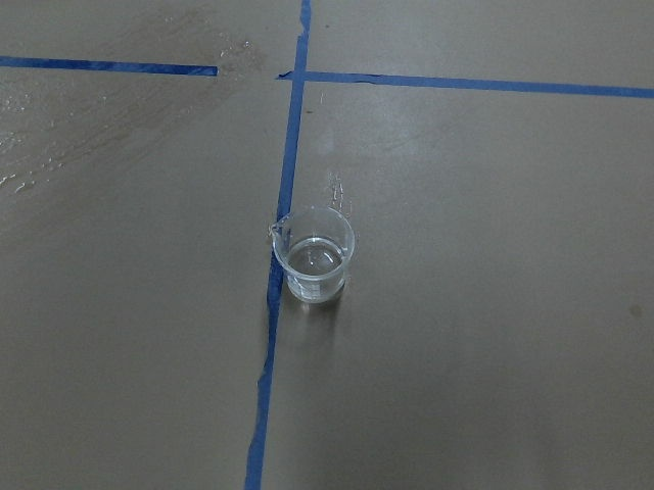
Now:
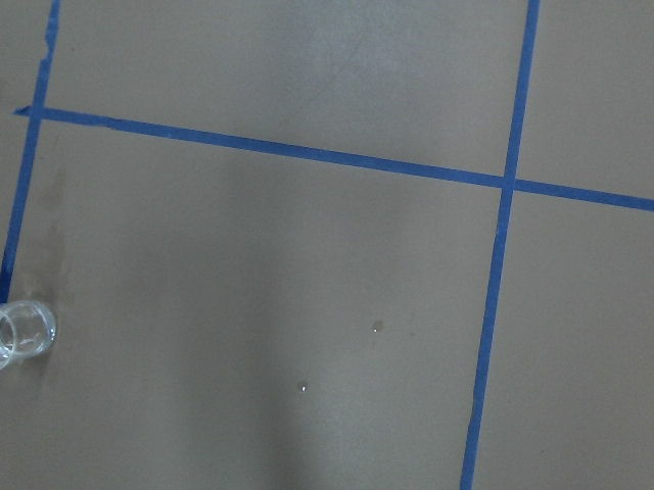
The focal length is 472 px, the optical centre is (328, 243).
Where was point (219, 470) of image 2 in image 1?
[567, 421]
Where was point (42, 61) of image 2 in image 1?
[299, 37]
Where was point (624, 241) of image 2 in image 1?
out of view
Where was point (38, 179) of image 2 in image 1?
[307, 130]
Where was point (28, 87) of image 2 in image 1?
[288, 57]
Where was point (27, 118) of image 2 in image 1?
[290, 81]
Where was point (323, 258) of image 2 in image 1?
[611, 177]
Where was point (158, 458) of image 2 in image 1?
[489, 413]
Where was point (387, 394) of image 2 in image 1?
out of view
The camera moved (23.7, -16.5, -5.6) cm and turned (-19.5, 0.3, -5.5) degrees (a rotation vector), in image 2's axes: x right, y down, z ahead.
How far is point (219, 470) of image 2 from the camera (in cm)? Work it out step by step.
Match in image 1: (567, 421)
Lens distortion: small
Without the rotation = (567, 421) rotated by (19.5, -0.3, 5.5) degrees = (538, 272)
Disparity in x = 538 - 219 = 319 px
Pixels from centre = 538 - 328 = 210 px
Depth = (focal length · move right - pixels from centre · move ahead) / disparity = (472 · 23.7 - 210 · (-5.6)) / 319 = (11186.4 - (-1176)) / 319 = 12362.4 / 319 = 38.8 cm
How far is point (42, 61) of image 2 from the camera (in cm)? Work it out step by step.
Match in image 1: (299, 37)
Lens distortion: small
Without the rotation = (299, 37) rotated by (19.5, -0.3, 5.5) degrees = (323, -201)
Disparity in x = 323 - 42 = 281 px
Pixels from centre = 323 - 328 = -5 px
Depth = (focal length · move right - pixels from centre · move ahead) / disparity = (472 · 23.7 - (-5) · (-5.6)) / 281 = (11186.4 - 28) / 281 = 11158.4 / 281 = 39.7 cm
